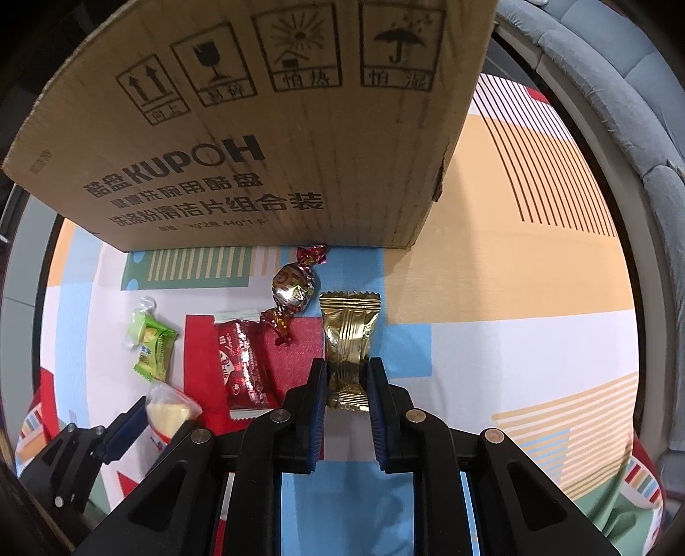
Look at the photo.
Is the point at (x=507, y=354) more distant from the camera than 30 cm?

No

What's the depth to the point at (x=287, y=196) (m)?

0.102 m

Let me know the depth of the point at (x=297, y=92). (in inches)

2.0 in

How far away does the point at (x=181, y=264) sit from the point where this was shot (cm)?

16.8 cm

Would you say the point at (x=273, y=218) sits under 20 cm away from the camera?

Yes

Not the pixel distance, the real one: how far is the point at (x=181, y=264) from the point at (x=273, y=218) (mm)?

100 mm

